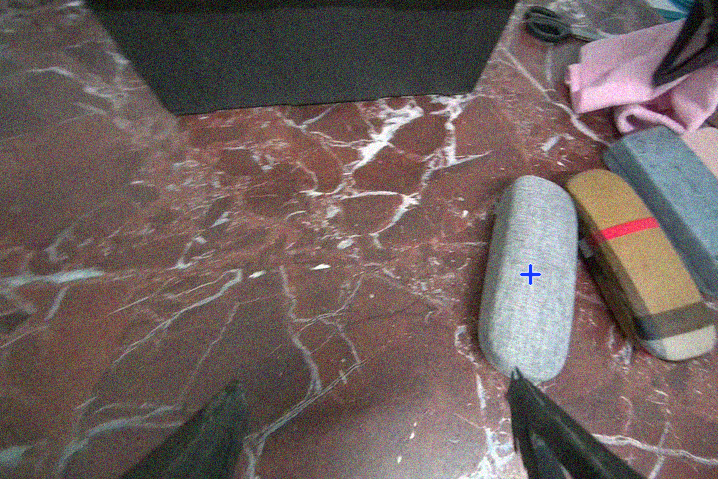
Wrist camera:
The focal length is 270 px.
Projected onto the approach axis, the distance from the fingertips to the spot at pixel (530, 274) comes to 10 centimetres.
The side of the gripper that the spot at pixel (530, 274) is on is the right.
